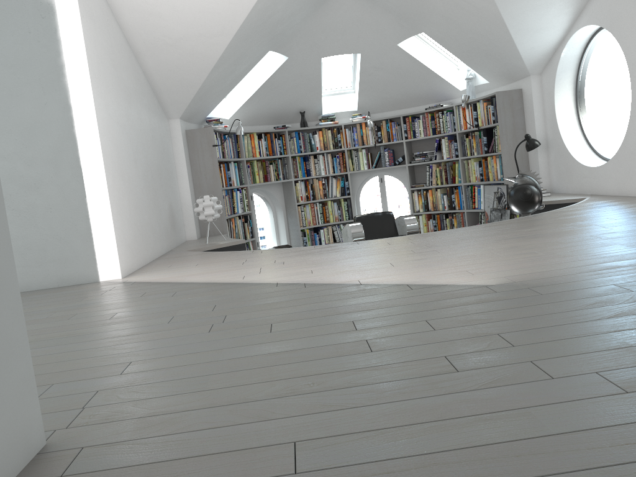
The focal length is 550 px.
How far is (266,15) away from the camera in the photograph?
5534mm

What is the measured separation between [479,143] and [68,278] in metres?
5.71

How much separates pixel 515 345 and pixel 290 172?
23.2ft

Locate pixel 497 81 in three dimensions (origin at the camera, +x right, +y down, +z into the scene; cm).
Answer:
(243, -190, 744)

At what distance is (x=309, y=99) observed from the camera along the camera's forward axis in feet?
27.9

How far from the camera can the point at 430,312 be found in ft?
6.92

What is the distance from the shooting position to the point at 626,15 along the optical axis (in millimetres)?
5041

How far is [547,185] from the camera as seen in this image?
6.92 metres

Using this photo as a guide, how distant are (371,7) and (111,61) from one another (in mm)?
3669

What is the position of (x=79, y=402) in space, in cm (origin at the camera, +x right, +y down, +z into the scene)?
(-70, 53, 163)

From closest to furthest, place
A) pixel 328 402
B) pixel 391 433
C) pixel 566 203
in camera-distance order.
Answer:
pixel 391 433, pixel 328 402, pixel 566 203

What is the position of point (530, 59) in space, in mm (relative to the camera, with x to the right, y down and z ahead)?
(2501, -1905, 6472)

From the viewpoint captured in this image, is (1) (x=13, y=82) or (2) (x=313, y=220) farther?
(2) (x=313, y=220)

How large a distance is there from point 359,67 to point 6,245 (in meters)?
7.28

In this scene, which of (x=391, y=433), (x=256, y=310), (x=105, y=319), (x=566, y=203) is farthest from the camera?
(x=566, y=203)

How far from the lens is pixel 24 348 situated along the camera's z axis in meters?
1.32

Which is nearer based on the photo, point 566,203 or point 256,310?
point 256,310

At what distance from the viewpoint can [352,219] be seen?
29.2 ft

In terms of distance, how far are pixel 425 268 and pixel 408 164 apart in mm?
5770

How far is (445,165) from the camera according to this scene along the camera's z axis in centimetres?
828

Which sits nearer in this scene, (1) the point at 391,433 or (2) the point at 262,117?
(1) the point at 391,433

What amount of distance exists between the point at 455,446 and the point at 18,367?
3.27 feet

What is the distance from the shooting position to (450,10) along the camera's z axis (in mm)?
6051
